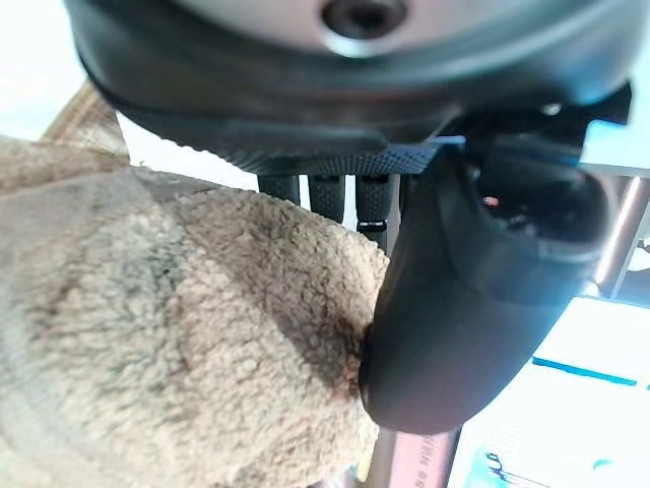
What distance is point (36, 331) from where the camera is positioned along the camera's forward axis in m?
0.07

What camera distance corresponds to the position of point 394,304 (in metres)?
0.07

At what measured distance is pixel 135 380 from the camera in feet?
0.24

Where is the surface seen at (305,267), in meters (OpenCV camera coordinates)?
(-0.010, 0.003, 0.084)

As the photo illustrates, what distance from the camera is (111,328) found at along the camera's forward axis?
7.3 centimetres

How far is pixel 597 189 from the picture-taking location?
2.13 inches

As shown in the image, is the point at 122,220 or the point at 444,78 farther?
the point at 122,220

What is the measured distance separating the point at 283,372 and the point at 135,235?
54 mm

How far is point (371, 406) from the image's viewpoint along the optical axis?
0.08 meters

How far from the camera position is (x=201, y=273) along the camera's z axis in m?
0.08

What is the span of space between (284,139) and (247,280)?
0.04 m

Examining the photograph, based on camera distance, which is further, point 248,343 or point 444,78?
point 248,343

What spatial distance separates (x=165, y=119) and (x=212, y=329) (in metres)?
0.05

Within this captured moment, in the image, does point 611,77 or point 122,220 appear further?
point 122,220

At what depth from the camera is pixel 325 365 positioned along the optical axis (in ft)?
0.27

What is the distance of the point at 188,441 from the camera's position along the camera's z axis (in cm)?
7.7

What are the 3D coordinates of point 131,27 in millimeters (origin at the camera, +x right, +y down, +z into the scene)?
(-31, -33, 44)

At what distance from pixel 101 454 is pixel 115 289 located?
0.04 m

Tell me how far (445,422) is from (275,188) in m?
0.10

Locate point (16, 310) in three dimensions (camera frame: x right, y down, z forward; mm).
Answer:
(-73, 12, 68)

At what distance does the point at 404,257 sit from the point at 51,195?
0.09m
